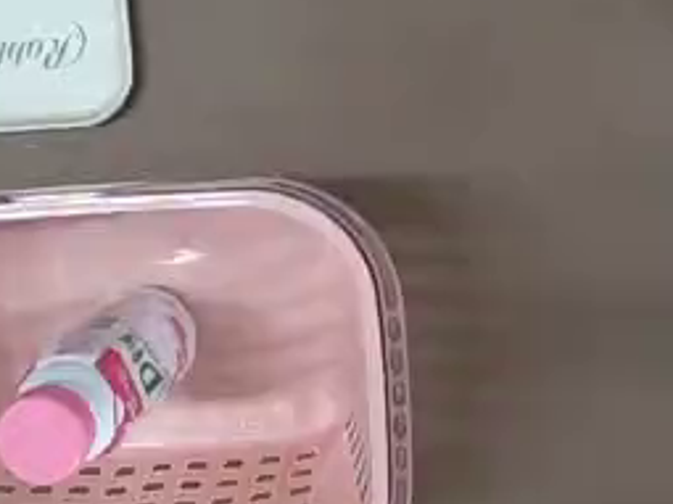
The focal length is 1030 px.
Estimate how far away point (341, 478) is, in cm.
56.6
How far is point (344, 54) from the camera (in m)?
0.611
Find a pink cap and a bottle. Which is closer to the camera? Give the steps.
Pink cap: at (43, 436), depth ~ 43.2 cm
Bottle: at (117, 365), depth ~ 48.4 cm
Comparison: 43.2 < 48.4
Closer to the camera: pink cap
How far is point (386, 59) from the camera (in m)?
0.612
